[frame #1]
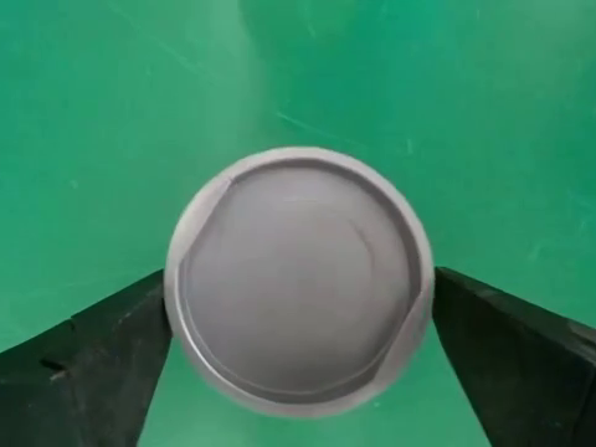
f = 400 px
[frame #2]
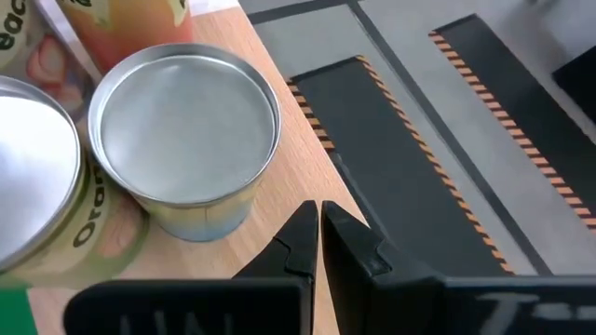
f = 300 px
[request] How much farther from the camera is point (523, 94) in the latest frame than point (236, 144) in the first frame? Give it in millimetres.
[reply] 1561 mm.
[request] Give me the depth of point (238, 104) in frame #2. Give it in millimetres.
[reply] 130 mm.
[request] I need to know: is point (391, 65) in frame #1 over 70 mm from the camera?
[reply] Yes.
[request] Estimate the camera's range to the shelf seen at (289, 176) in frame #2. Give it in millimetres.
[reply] 216 mm.
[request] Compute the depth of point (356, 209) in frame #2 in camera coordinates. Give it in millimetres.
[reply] 219 mm.
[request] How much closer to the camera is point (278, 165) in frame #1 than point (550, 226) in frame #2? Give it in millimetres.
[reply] 1316 mm.
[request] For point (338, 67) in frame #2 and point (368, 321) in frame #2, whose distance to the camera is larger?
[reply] Point (338, 67) in frame #2.
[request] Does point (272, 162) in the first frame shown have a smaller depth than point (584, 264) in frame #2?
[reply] Yes.
